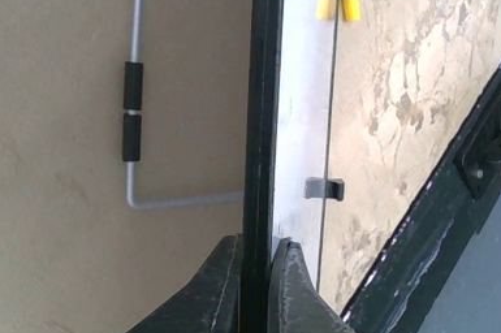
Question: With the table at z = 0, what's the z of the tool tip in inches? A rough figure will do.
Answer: The drop is 7 inches.

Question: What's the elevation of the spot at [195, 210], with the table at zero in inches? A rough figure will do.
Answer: It's 0 inches up.

